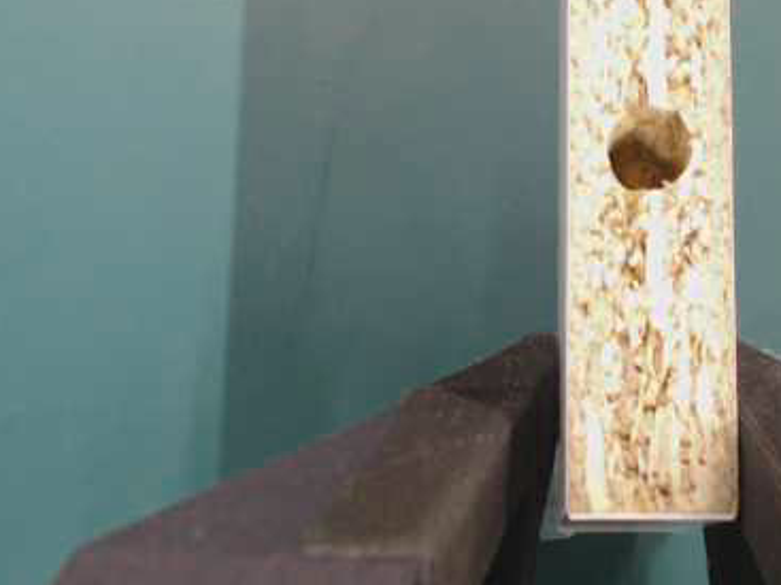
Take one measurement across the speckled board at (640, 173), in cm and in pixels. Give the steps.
True size: about 1.4 cm
Edges: (565, 173), (730, 173)
Size in the image = 730 - 565 = 165 px
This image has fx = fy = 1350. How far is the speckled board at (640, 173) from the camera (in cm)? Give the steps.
Depth = focal length * true size / size in the image = 1350 * 1.4 / 165 = 11.5 cm
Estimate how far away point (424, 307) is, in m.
0.17
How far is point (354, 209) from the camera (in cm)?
17.1
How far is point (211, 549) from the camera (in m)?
0.09
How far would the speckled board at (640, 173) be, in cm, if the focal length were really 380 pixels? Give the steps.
Depth = focal length * true size / size in the image = 380 * 1.4 / 165 = 3.2 cm
